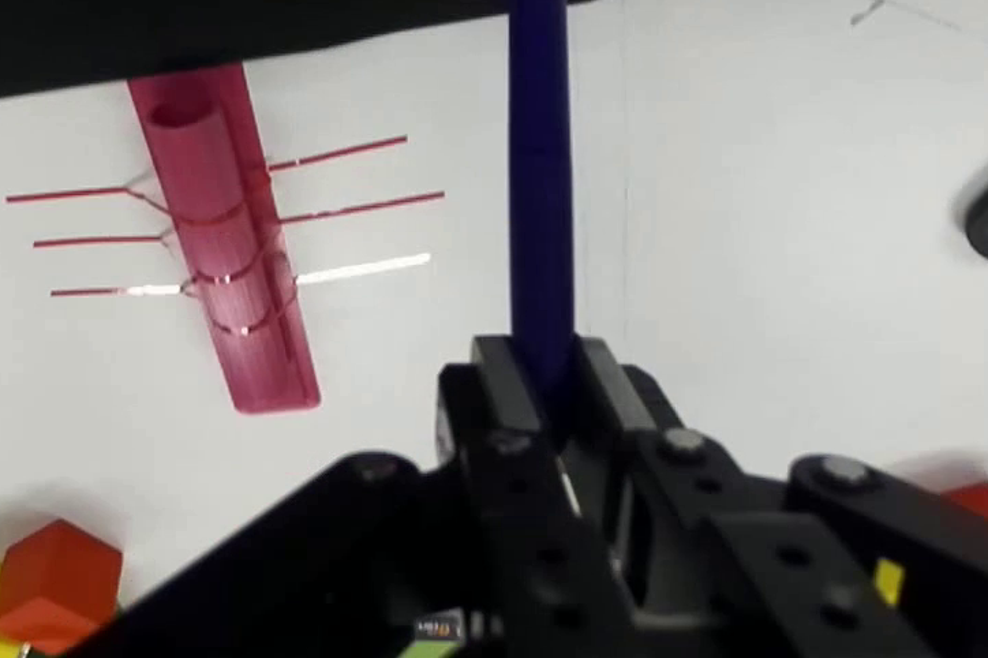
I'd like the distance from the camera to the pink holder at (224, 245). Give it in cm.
37
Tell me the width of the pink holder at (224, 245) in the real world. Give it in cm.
4
